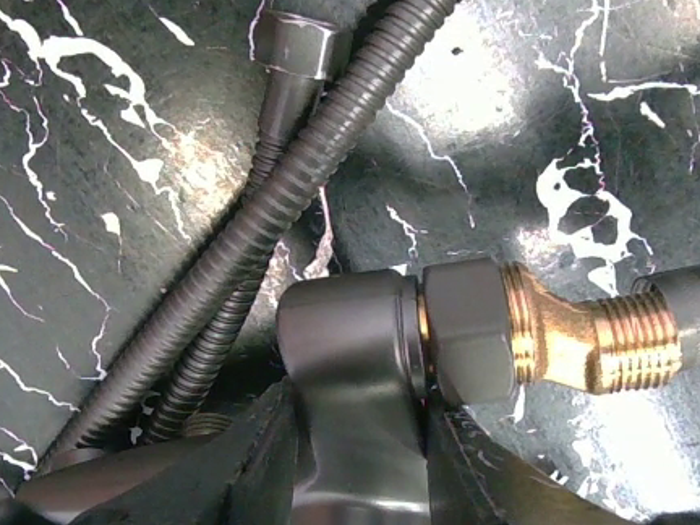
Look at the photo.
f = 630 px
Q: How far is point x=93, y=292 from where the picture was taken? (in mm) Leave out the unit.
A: 204
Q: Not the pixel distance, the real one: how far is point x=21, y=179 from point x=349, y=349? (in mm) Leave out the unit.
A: 122
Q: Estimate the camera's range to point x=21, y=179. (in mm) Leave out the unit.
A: 189
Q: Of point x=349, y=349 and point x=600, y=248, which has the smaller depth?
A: point x=349, y=349
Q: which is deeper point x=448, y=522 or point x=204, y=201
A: point x=204, y=201
